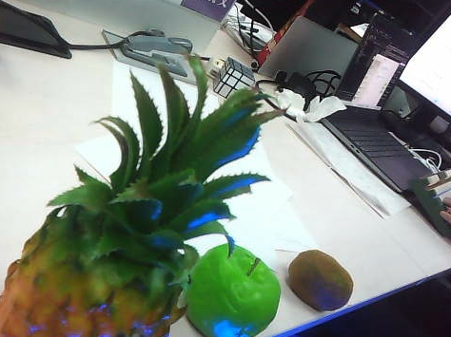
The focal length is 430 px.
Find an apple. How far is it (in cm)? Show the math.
Position in the image: (234, 295)
Edge pixels: (198, 331), (262, 261)
Apparent span = sqrt((262 - 198)**2 + (331 - 261)**2) = 95 px
True span ~ 8.0 cm
Distance = focal length * true span / apparent span = 430 * 8.0 / 95 = 36.2 cm
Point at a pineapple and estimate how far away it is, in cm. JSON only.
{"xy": [83, 320], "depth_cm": 20.9}
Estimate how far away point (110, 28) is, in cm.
79.4
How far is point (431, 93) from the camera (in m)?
1.304
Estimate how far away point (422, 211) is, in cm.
92.7
